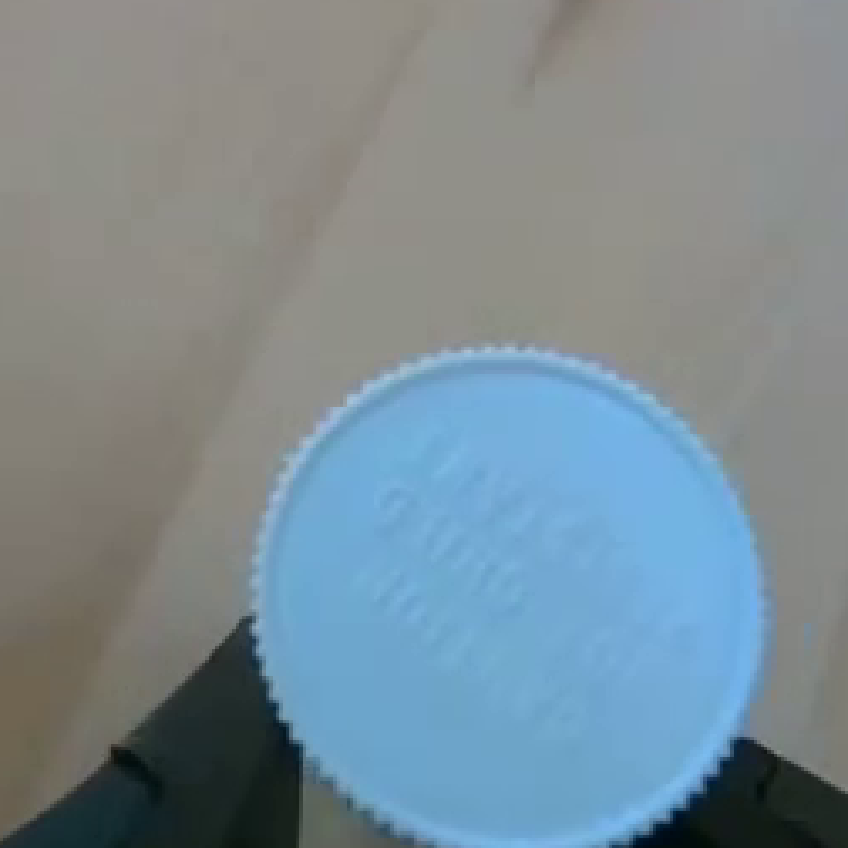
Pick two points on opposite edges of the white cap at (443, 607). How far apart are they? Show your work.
Real size ~ 2.7 cm
Edges: (254, 607), (765, 607)
Size in the image = 765 - 254 = 511 px
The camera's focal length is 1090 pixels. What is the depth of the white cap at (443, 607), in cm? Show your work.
Depth = focal length * real size / size in the image = 1090 * 2.7 / 511 = 5.8 cm
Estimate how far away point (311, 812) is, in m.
0.13
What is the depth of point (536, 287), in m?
0.15
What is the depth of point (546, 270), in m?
0.15
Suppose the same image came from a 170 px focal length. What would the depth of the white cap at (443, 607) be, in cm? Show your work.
Depth = focal length * real size / size in the image = 170 * 2.7 / 511 = 0.9 cm
